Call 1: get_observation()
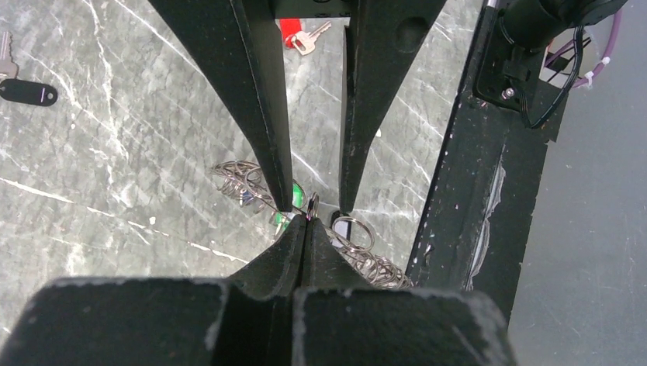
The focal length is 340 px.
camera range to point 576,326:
14.0 inches
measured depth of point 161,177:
12.9 inches
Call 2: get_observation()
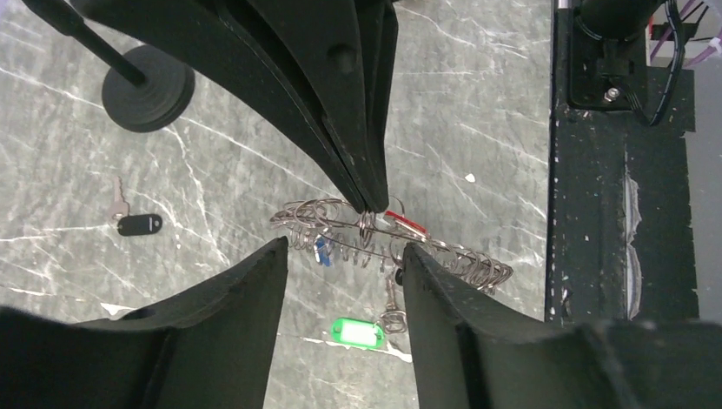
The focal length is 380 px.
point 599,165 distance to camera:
13.9 inches
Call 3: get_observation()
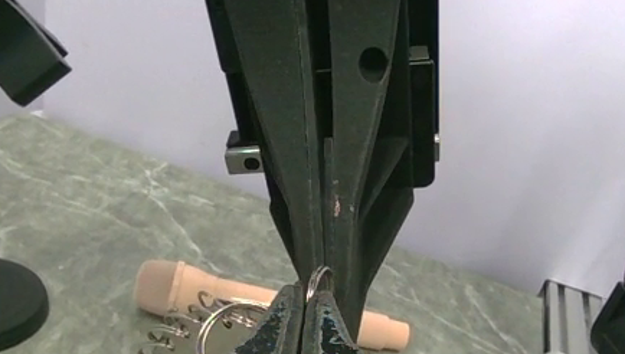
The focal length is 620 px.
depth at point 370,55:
6.8 inches
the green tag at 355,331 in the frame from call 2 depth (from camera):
13.5 inches
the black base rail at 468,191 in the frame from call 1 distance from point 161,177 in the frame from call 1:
12.6 inches
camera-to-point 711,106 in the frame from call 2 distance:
13.9 inches
